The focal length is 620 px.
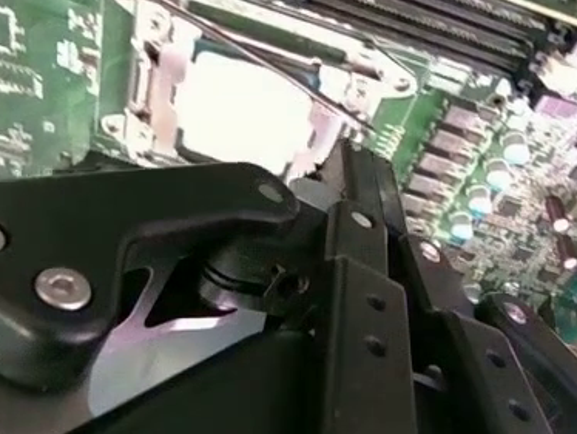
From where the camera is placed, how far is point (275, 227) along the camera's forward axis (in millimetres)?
107

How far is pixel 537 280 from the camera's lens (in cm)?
25.5

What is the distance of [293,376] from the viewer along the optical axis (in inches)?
3.16

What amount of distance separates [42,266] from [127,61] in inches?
6.07

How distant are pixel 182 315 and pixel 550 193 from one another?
16.7 cm

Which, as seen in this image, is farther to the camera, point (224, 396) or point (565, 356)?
point (565, 356)

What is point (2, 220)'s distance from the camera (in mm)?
77

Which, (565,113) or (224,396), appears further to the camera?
(565,113)

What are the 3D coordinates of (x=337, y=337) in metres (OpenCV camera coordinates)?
(0.006, 0.015, 0.079)

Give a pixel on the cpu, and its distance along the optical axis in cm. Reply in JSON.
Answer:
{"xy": [236, 111], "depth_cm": 21.1}

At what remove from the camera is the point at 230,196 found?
0.10m

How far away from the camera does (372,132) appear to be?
216 millimetres

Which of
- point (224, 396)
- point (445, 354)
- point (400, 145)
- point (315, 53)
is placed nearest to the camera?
point (224, 396)

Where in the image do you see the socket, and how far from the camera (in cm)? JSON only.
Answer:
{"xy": [150, 51], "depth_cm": 20.5}

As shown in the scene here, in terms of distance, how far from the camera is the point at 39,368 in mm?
70

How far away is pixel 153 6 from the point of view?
7.55 inches

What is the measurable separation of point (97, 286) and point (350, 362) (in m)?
0.03

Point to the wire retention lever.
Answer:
[280, 73]

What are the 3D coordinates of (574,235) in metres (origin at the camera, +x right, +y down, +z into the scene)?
(0.112, 0.007, 0.235)
